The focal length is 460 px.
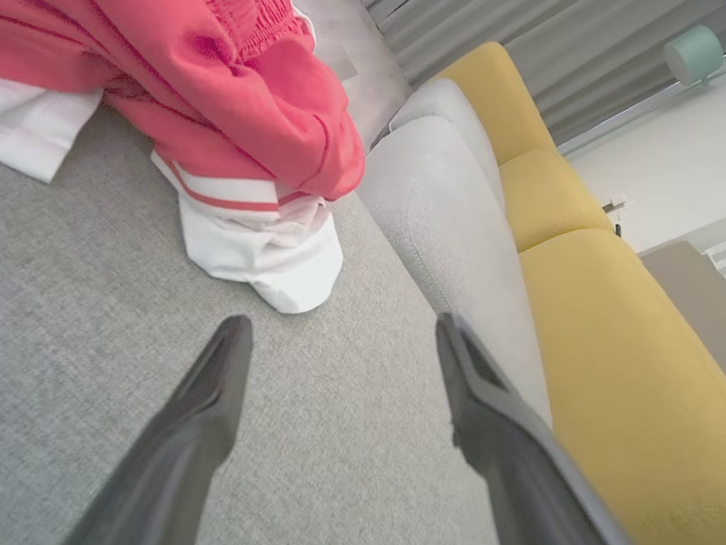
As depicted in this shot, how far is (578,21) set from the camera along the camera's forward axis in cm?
320.4

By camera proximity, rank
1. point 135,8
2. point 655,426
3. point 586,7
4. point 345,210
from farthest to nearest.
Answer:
point 586,7 > point 655,426 > point 345,210 > point 135,8

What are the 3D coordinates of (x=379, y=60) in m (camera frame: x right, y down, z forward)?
(0.101, -1.307, 2.877)

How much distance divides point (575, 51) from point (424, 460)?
3723mm

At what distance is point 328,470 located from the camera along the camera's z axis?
208 mm

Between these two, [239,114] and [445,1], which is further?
[445,1]

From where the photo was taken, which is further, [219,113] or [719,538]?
[719,538]

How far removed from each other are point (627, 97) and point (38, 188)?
398.3 centimetres

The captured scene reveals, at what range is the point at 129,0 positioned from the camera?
0.420ft

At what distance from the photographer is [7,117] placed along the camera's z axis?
0.14 m

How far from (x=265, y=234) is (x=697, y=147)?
9.242ft

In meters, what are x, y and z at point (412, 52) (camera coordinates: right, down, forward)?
(0.362, -1.622, 3.443)

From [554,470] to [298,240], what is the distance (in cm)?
17.8

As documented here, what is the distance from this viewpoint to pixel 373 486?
230 mm

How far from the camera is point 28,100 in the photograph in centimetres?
14.9

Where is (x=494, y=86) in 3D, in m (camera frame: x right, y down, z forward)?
(0.777, -1.101, 2.789)

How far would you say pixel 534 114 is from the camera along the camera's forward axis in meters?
2.80

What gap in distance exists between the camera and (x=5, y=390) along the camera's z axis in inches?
4.68

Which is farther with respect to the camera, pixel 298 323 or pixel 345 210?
pixel 345 210

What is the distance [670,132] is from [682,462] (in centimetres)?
250.7

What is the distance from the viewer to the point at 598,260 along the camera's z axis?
1.42 meters

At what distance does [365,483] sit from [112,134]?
0.20m

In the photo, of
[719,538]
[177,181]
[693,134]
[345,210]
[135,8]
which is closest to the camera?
[135,8]
